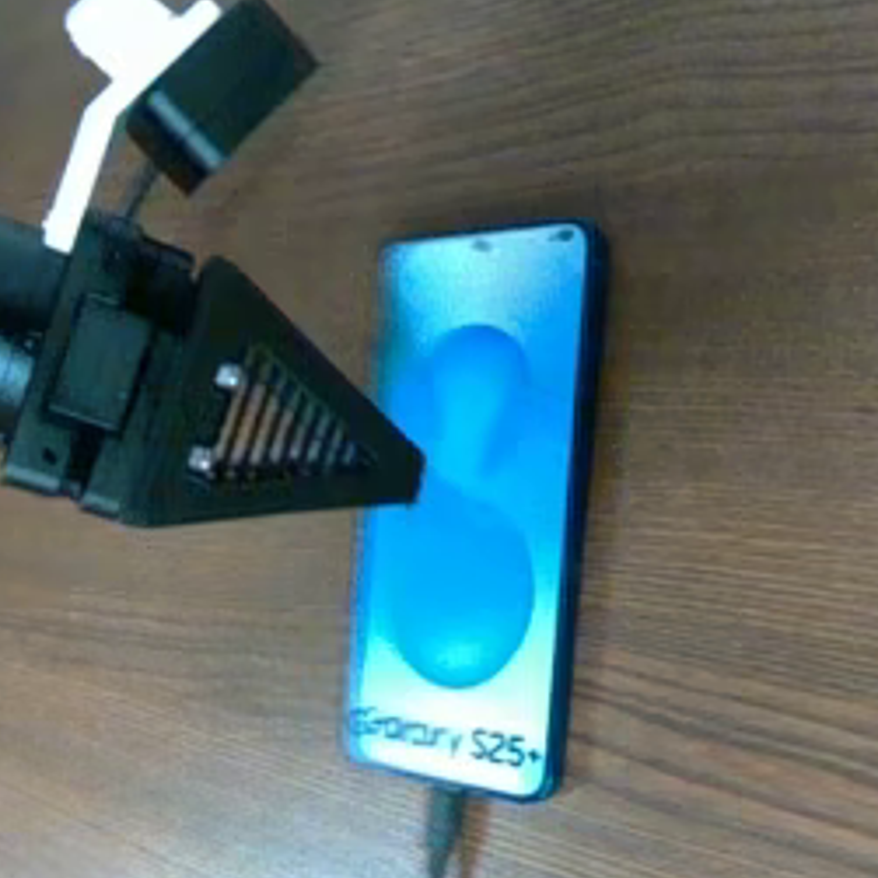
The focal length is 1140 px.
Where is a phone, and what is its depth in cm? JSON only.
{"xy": [466, 568], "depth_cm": 32.3}
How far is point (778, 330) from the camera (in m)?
0.277
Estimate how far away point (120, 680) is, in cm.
44.3
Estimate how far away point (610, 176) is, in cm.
31.1
